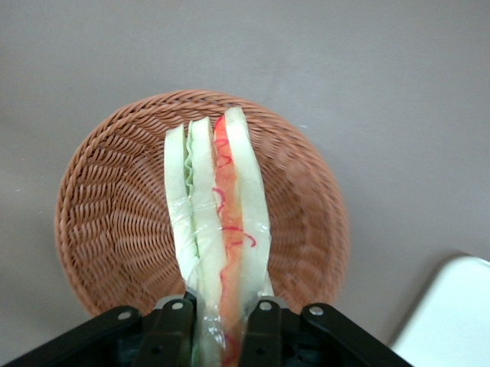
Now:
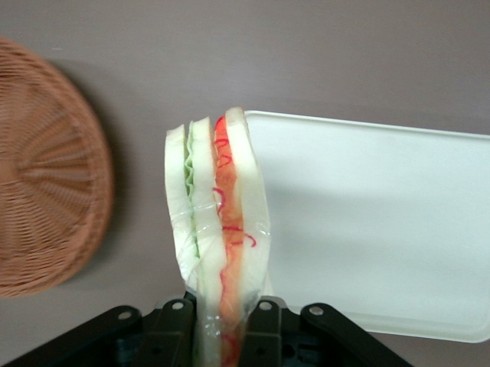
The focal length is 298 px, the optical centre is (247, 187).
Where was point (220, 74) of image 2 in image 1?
[463, 210]
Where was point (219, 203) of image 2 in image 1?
moved
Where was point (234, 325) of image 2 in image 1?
moved
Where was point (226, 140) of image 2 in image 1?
moved
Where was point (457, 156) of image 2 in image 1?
out of view
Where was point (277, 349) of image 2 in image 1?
on the gripper
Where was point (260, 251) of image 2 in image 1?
moved
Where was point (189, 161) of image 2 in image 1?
moved
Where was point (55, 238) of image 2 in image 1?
hidden
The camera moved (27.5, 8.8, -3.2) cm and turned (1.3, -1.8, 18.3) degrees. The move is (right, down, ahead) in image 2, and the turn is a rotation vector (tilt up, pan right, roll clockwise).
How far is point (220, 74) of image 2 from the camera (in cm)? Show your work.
Match in image 1: (463, 210)
Lens distortion: small
Without the rotation = (463, 210) rotated by (-1.3, 1.8, -18.3) degrees = (475, 145)
Parallax in x = 475 − 220 = 255 px
Pixels from centre = 475 − 247 = 228 px
Depth = (focal length × move right − pixels from centre × move ahead) / parallax = (298 × 27.5 − 228 × (-3.2)) / 255 = (8195 − (-729.6)) / 255 = 8924.6 / 255 = 35.0 cm
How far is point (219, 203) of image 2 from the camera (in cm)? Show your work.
Match in image 1: it moved, so can't triangulate
Depth ≈ 14.3 cm
